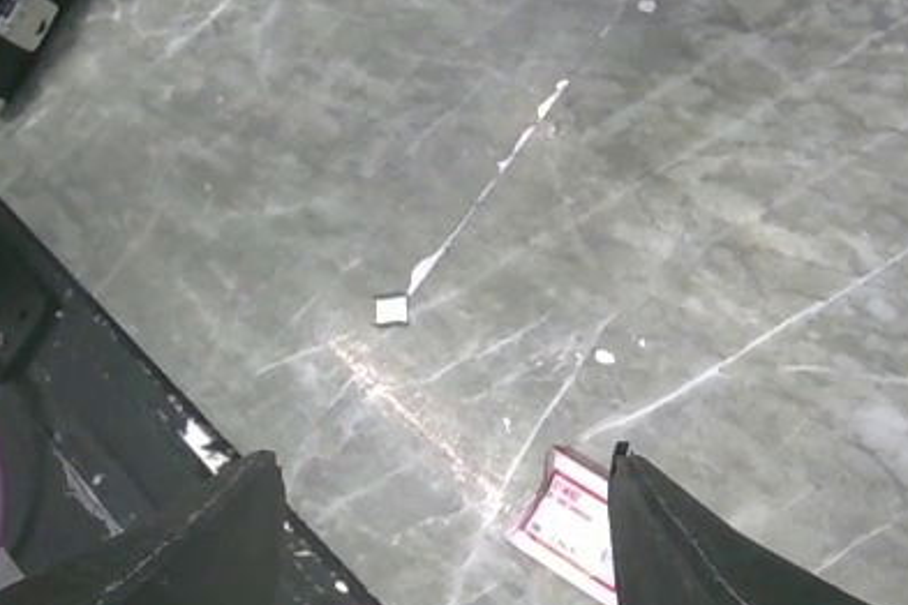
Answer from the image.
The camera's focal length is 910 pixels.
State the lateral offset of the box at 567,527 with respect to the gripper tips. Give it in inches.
About 1.5 in to the right.
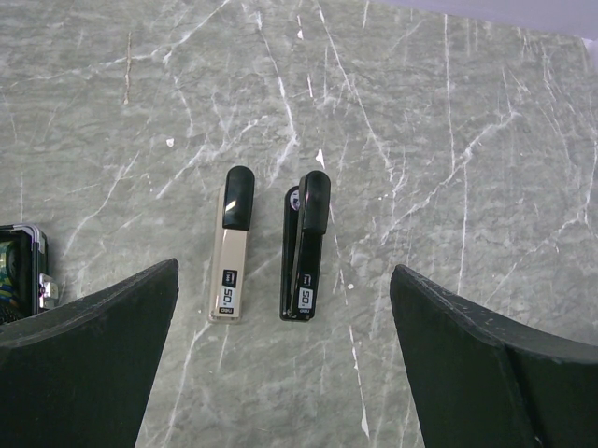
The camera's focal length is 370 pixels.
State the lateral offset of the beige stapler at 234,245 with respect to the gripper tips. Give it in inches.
About 2.1 in to the left.
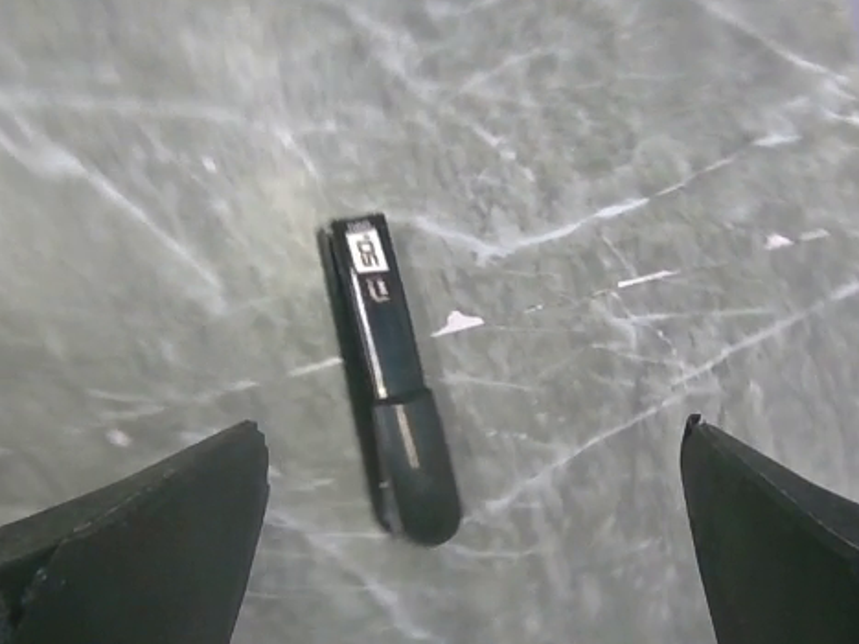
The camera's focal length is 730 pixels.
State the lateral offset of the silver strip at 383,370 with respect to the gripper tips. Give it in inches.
About 1.7 in to the left.
